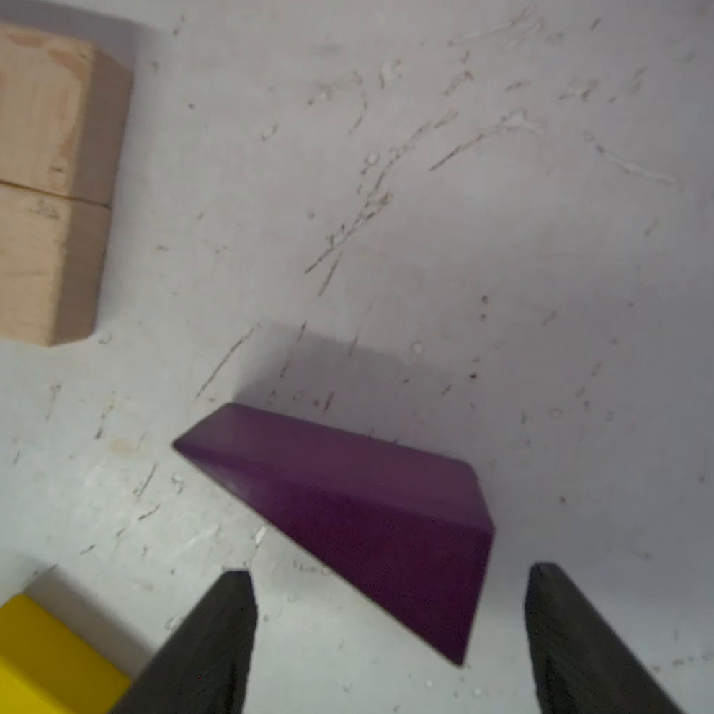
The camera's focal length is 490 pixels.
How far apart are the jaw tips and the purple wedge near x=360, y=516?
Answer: Around 0.022 m.
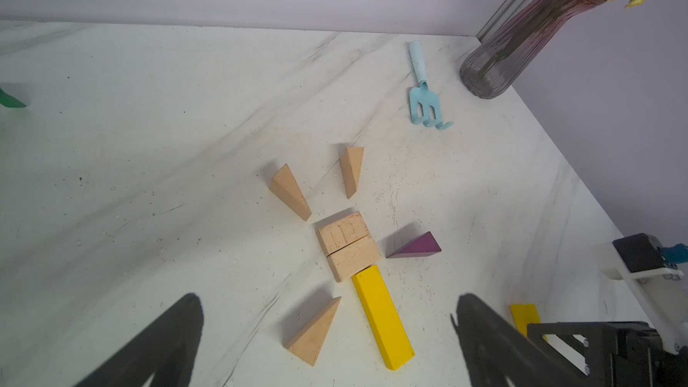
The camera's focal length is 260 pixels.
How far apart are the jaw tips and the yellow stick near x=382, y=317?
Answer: Around 0.221 m.
